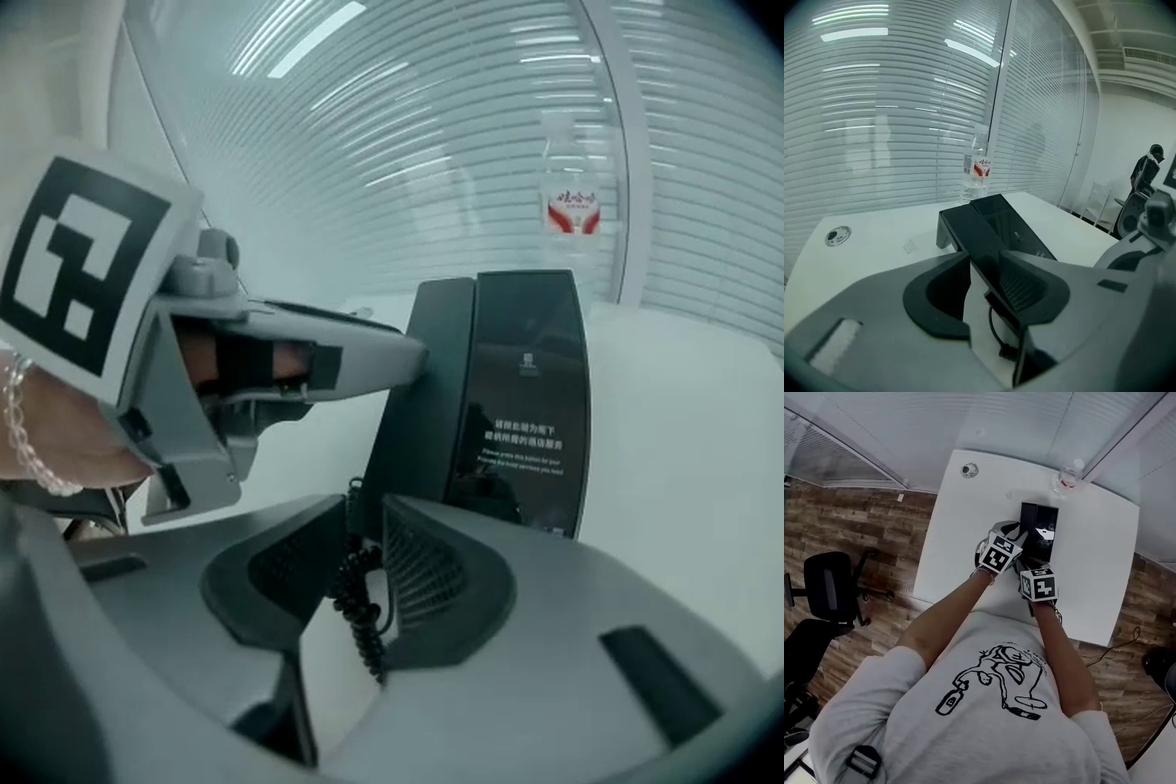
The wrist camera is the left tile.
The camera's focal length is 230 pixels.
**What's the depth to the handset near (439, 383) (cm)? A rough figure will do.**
Roughly 14 cm

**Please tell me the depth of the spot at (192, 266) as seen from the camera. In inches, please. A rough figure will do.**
Roughly 3 in

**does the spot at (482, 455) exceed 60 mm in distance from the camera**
Yes

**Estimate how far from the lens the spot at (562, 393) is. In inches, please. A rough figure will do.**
Roughly 4 in

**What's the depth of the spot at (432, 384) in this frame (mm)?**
Roughly 141 mm

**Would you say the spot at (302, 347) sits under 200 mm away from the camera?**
Yes

